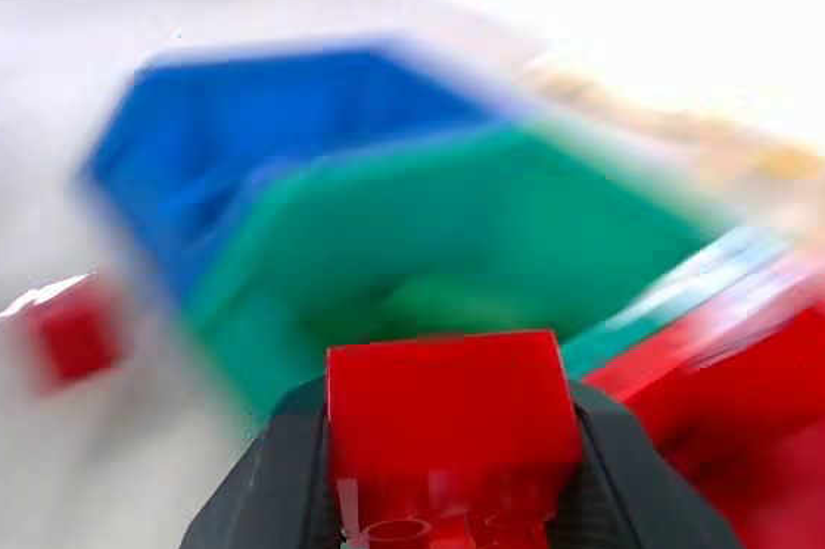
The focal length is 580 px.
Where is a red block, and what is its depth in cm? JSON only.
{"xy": [454, 439], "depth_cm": 7.2}
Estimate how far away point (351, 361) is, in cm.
7.8
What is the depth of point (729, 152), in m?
0.387
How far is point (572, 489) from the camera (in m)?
0.073
